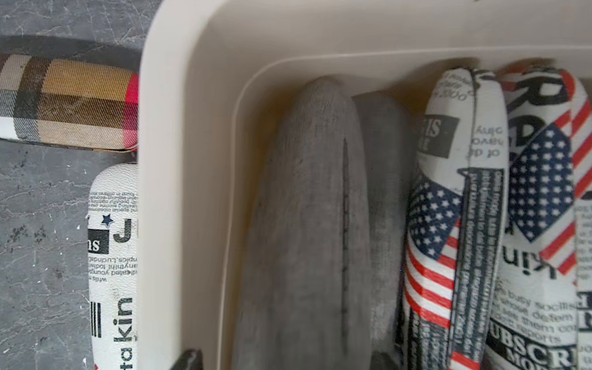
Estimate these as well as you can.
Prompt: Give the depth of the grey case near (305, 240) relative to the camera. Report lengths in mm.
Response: The camera sees the grey case near (305, 240) at a depth of 119 mm.

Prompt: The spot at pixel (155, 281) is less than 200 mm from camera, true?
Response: yes

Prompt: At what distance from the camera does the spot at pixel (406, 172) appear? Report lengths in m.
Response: Looking through the camera, the spot at pixel (406, 172) is about 0.158 m away.

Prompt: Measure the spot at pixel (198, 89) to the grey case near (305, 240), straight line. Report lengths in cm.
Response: Measured point to point, the spot at pixel (198, 89) and the grey case near (305, 240) are 5.9 cm apart.

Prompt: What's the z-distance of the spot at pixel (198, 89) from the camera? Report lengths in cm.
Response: Relative to the camera, the spot at pixel (198, 89) sits at a depth of 9.9 cm.

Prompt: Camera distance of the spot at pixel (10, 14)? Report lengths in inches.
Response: From the viewpoint of this photo, the spot at pixel (10, 14) is 10.4 in away.

